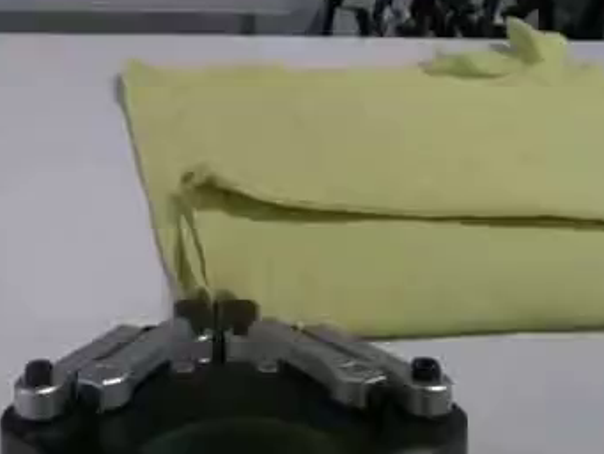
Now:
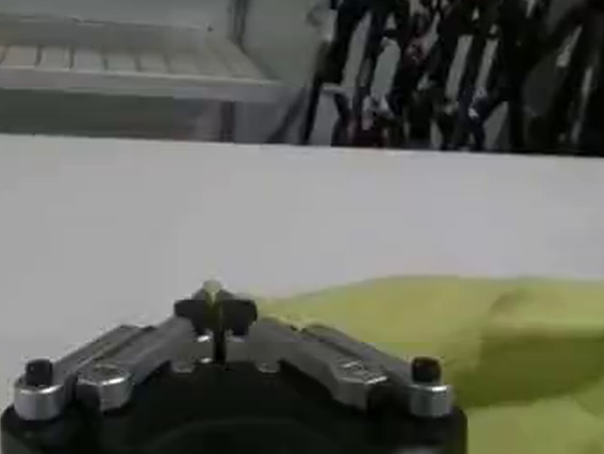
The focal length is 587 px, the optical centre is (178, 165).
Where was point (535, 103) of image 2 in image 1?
[568, 6]
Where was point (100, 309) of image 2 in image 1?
[113, 167]
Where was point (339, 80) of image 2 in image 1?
out of view
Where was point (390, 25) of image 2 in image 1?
out of view
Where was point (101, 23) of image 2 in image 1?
out of view
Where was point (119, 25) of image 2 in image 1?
out of view
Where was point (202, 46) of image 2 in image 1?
out of view
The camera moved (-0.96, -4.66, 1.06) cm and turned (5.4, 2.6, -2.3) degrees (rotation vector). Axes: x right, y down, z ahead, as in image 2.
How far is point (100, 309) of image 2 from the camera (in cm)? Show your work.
Same point in image 1: (113, 167)
Lens distortion: small
Corrected for the turn = (113, 167) rotated by (-5.4, -2.6, 2.3) degrees = (84, 219)
Shift in y = 219 - 309 = -90 px
Pixels from centre = 219 - 165 = 54 px
Depth = (focal length · move down - pixels from centre · move ahead) / shift = (587 · (-4.66) - 54 · 1.06) / (-90) = (-2735.42 - 57.24) / (-90) = -2792.66 / (-90) = 31.0 cm
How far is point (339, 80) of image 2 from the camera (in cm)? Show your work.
Same point in image 1: out of view, so can't triangulate
Depth ≈ 122.6 cm
